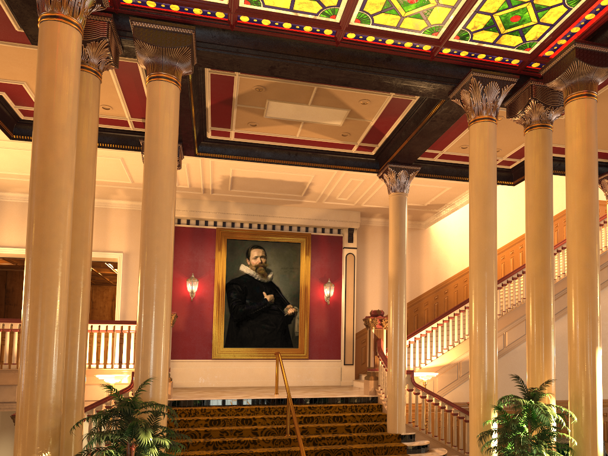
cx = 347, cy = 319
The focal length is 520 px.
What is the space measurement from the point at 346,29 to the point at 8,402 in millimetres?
8195

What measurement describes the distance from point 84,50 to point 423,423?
7.64m

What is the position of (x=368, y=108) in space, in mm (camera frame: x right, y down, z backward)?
(326, -3306, -8086)

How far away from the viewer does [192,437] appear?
870 cm

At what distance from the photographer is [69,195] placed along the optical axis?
4.65 meters

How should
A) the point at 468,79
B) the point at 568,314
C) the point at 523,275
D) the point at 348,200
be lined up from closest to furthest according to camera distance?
the point at 568,314 → the point at 468,79 → the point at 523,275 → the point at 348,200

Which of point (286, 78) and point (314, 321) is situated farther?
point (314, 321)

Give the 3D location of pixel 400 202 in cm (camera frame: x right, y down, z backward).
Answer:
(101, -220, -965)

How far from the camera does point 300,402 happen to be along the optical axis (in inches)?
396

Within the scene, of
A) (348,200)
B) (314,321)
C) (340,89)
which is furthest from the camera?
(314,321)

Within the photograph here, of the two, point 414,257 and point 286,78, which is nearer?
point 286,78

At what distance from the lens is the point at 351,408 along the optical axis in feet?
32.8

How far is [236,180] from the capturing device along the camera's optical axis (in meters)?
11.7

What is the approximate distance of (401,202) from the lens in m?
9.66

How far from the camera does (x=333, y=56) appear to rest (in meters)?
6.37

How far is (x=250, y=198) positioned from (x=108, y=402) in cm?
660

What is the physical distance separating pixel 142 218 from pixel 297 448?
473cm

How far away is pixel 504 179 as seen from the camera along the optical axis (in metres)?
10.7

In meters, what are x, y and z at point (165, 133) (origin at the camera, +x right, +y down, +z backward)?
(-1.97, -2.03, -5.60)

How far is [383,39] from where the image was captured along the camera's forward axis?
20.6 feet

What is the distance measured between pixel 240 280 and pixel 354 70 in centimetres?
804

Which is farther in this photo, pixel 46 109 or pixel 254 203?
pixel 254 203

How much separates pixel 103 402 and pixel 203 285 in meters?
5.65
